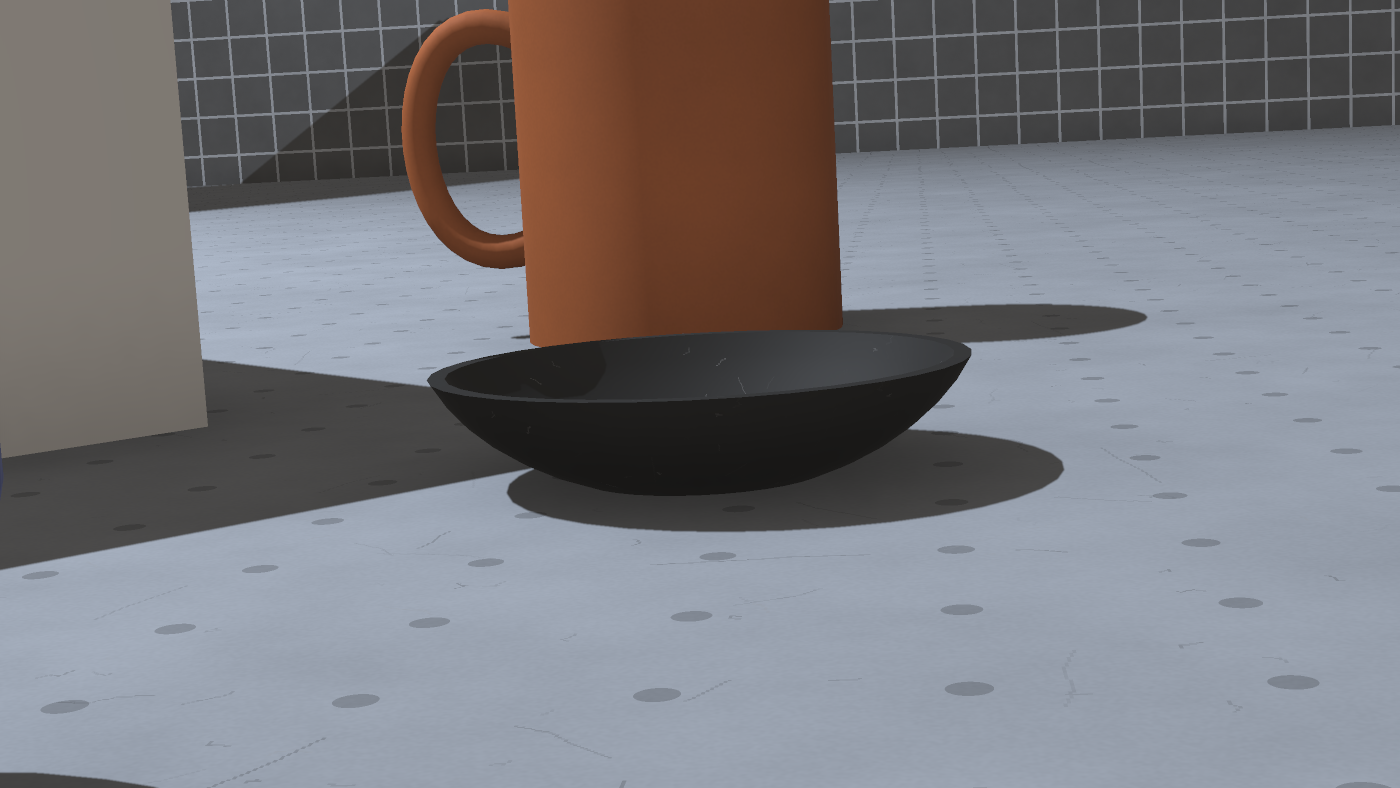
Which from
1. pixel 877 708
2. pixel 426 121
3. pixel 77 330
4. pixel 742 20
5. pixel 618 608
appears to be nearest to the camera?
pixel 877 708

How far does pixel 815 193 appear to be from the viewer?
1.764 ft

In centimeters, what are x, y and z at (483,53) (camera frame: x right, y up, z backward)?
(-32.5, 51.2, -295.9)

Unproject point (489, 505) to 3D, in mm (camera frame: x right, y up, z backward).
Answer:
(-34, -18, -321)

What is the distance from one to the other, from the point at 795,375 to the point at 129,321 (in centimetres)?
14.5

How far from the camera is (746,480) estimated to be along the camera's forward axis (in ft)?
1.026

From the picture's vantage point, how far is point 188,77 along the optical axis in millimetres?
3013

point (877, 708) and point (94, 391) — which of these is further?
point (94, 391)

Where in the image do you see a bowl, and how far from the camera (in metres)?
(701, 427), 0.297 metres

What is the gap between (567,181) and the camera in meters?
0.528

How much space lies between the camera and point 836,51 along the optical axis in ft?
9.523

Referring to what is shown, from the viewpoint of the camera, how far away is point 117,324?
1.357 feet

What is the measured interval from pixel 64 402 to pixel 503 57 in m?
2.605

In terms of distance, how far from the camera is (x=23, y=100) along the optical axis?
0.397 metres

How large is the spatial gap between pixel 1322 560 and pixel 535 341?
0.327 m

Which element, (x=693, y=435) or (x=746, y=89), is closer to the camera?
(x=693, y=435)

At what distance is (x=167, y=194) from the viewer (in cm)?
41.9

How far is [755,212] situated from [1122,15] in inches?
96.67
